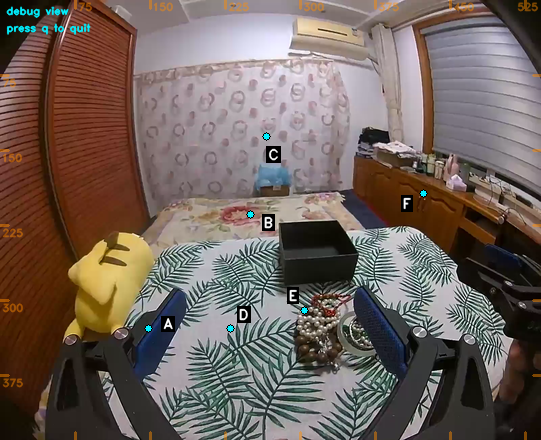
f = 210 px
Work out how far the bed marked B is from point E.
Roughly 109.5 cm
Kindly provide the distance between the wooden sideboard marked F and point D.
Roughly 162.6 cm
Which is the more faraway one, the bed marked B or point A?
The bed marked B
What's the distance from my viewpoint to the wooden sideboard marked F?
Roughly 125.5 cm
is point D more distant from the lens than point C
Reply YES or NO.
NO
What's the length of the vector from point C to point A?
Roughly 221.2 cm
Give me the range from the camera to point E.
Roughly 27.0 cm
